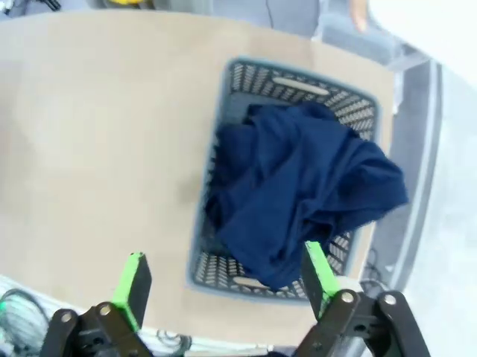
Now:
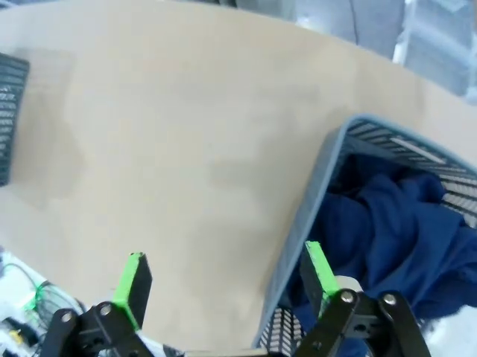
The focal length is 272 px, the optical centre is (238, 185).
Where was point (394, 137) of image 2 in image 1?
[274, 77]
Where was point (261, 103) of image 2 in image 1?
[172, 77]
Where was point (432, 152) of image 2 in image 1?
[308, 80]
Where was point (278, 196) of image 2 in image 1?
[193, 151]
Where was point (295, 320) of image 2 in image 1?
[230, 263]
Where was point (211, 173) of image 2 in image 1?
[136, 140]
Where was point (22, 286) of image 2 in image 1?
out of view
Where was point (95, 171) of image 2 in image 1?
[41, 157]
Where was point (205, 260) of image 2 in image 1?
[140, 221]
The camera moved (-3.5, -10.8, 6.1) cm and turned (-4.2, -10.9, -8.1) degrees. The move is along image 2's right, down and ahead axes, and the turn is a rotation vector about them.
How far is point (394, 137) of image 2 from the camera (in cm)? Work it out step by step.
In image 1: (274, 77)
Lens distortion: too large to triangulate
Estimated depth ~ 26.1 cm
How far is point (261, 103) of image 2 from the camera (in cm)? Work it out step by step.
In image 1: (172, 77)
Lens distortion: too large to triangulate
Estimated depth ~ 36.3 cm
